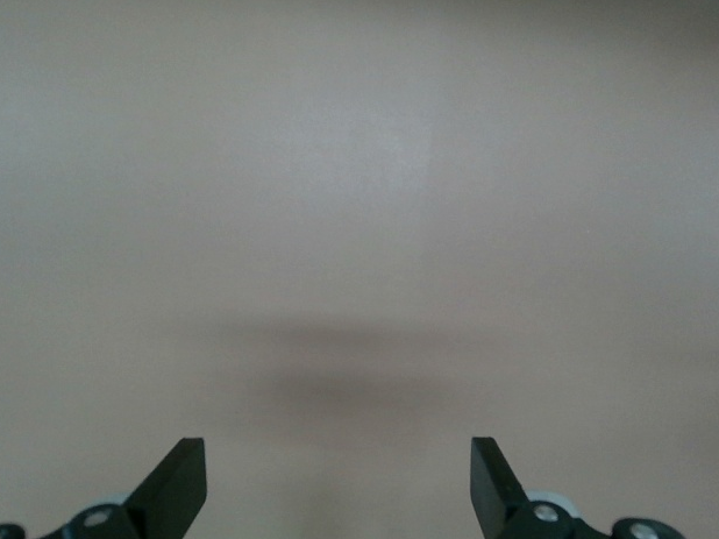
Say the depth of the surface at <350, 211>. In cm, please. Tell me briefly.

In this image, the depth of the surface at <350, 211> is roughly 60.0cm.

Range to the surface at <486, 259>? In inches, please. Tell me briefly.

Along the camera's viewing axis, the surface at <486, 259> is 23.8in out.

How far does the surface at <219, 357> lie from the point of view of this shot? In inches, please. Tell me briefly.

The surface at <219, 357> appears at a camera distance of 24.6in.

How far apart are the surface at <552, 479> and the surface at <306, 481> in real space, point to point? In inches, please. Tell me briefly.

As the crow flies, the surface at <552, 479> to the surface at <306, 481> is 13.9in.

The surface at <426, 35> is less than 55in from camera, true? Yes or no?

yes

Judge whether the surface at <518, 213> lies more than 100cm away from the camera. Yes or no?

no

